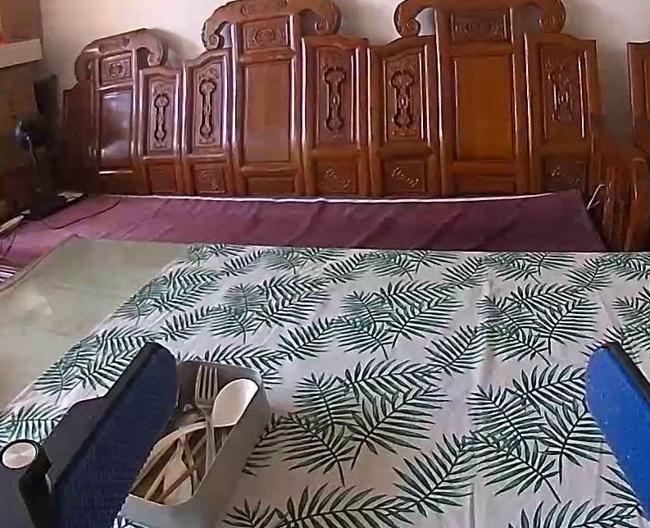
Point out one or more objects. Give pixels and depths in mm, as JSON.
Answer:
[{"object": "box", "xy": [205, 501], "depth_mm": 421}]

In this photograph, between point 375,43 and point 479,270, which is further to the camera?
point 375,43

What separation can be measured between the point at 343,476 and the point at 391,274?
0.430 meters

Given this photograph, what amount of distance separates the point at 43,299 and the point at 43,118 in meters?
1.301

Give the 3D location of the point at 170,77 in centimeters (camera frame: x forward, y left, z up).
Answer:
(175.2, 59.6, 68.3)

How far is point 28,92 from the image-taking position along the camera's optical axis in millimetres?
1878

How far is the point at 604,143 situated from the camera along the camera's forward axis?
112.0 cm

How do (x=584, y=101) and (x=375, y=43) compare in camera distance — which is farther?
(x=375, y=43)

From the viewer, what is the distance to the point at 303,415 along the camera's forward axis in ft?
1.856

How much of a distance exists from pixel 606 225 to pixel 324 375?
0.851 meters

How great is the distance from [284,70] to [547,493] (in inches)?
58.74

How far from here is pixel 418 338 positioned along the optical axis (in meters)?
0.671

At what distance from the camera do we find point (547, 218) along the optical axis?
121.3 centimetres

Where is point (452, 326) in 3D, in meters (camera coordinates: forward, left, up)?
(0.686, -0.176, -0.089)

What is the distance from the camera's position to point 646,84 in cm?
119.3

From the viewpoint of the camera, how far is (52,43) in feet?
6.392

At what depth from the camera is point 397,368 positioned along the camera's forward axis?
2.037 ft
